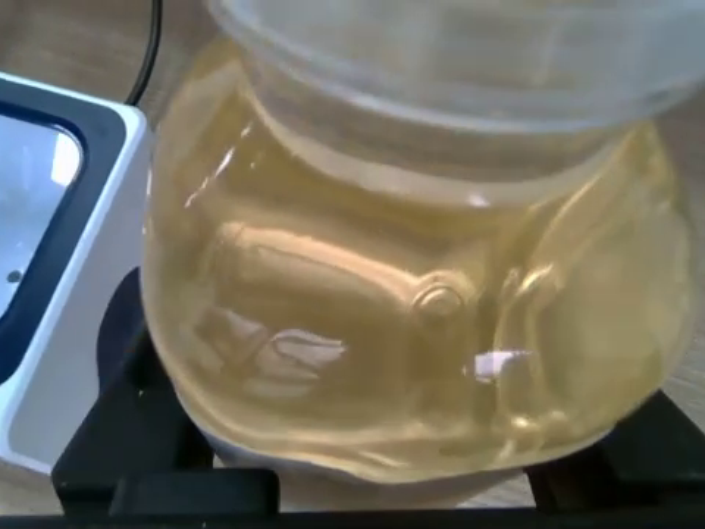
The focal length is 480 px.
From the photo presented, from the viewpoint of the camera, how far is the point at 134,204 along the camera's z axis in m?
0.155

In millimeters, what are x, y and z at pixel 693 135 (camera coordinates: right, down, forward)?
(198, -75, 294)

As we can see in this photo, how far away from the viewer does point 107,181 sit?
0.146m

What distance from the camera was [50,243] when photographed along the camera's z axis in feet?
0.447

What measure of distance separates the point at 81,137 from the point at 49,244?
3.8 centimetres

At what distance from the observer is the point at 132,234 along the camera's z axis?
0.512 ft

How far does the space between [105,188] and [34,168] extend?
0.082ft

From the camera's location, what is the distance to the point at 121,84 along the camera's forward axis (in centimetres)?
23.6

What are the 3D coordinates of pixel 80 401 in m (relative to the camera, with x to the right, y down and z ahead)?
(-0.087, 0.044, 0.145)

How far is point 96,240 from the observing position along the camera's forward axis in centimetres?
14.0

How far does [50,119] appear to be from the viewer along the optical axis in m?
0.150

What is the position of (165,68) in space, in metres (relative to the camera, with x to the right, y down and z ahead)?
(-0.099, -0.104, 0.244)

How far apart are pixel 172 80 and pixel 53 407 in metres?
0.176

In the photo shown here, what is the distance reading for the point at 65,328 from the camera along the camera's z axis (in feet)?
0.433

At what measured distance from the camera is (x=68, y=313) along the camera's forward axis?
132 millimetres
